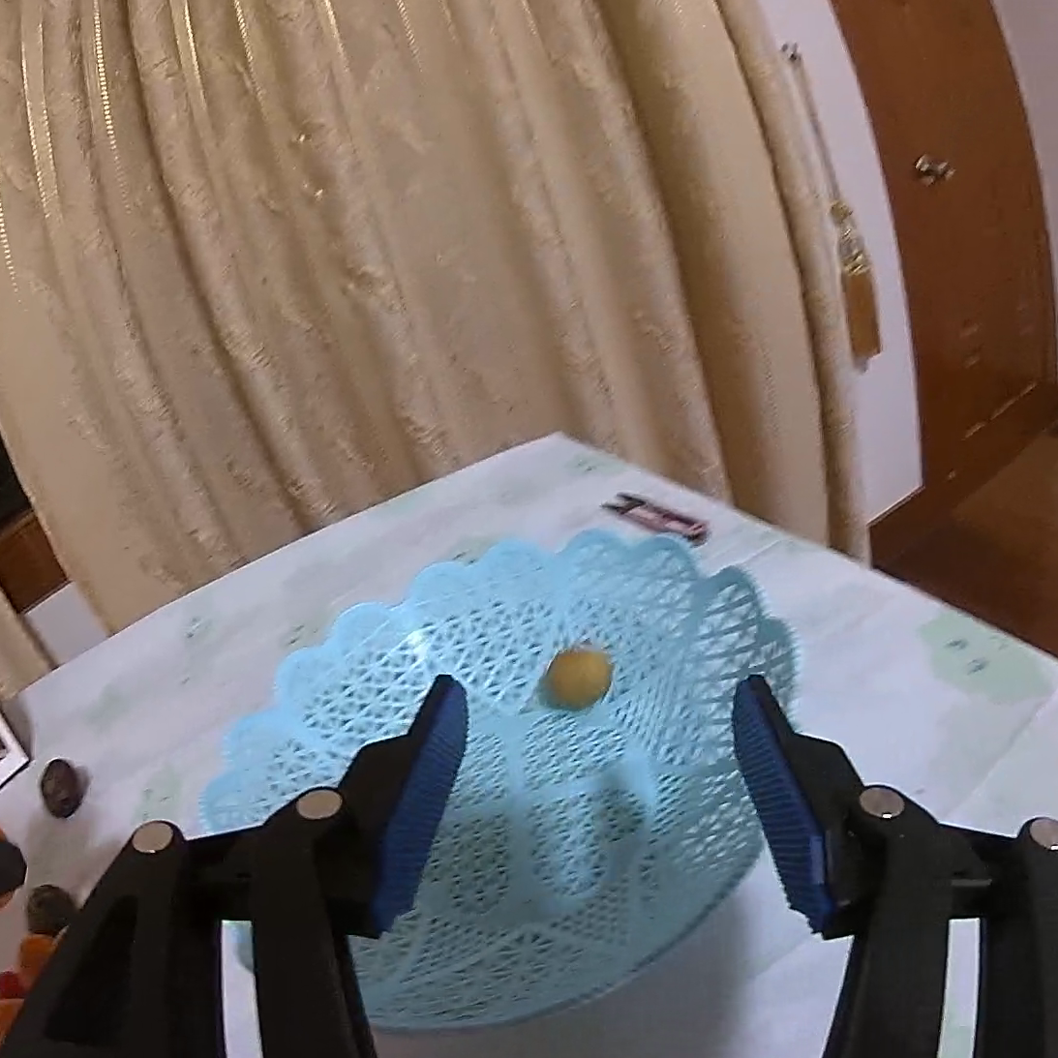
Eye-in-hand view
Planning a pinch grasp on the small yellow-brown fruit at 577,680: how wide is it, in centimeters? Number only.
2.6

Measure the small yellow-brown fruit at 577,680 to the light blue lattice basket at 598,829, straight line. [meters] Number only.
0.062

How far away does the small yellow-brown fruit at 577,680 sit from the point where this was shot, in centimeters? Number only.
23.0

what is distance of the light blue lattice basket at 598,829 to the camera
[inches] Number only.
7.3

